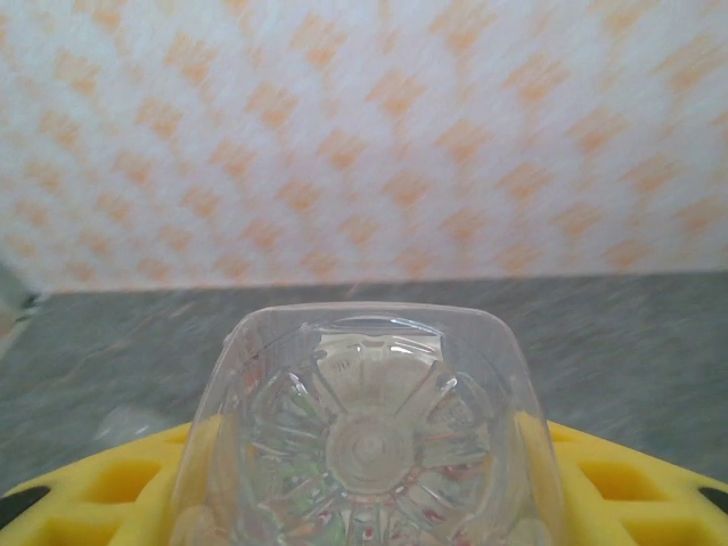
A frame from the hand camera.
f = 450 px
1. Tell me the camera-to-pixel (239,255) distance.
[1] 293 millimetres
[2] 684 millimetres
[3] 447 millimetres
2
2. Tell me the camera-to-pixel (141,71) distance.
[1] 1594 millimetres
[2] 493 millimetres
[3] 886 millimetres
2
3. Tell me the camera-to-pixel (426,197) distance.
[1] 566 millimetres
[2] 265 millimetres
1
